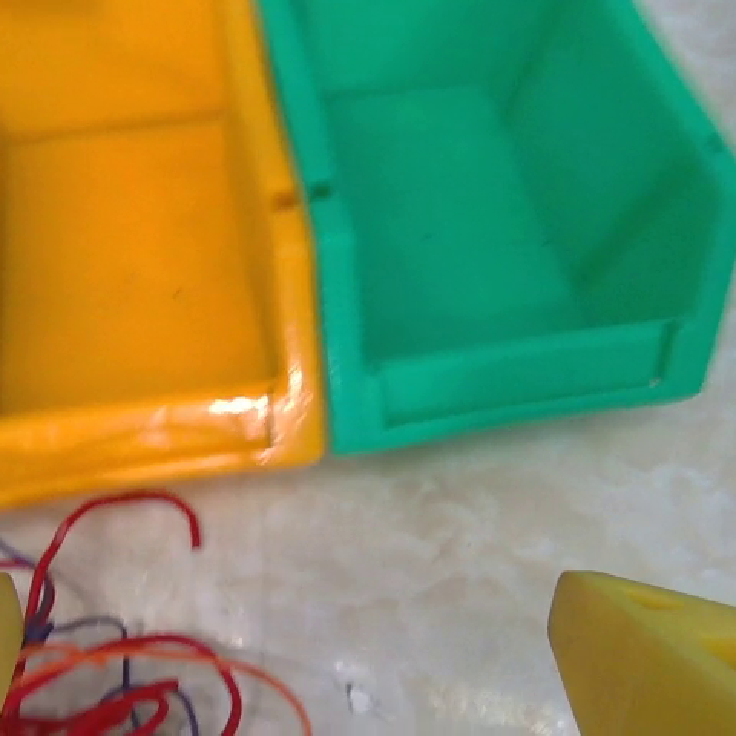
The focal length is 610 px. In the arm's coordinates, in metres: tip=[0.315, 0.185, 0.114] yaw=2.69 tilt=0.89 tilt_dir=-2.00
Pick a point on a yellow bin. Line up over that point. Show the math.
Yellow bin: pixel (65, 298)
Spot straight below the gripper: (294, 629)
Offset right in the picture ≈ -0.088 m
Offset up in the picture ≈ 0.119 m
Picture right, in the arm's axes = (cos(yaw), sin(yaw)) = (cos(2.69), sin(2.69)) = (-0.900, 0.436)
Picture up, in the arm's axes = (-sin(yaw), cos(yaw)) = (-0.436, -0.900)
Move = offset right × picture right + offset up × picture up = -0.088 × (-0.900, 0.436) + 0.119 × (-0.436, -0.900) = (0.027, -0.145) m
New position = tip + move = (0.315, 0.185) + (0.027, -0.145) = (0.342, 0.040) m
Length of the move = √(0.027² + (-0.145)²) = 0.147 m
Lined up before the move (within 0.02 m)? 0.147 ≥ 0.02, so no
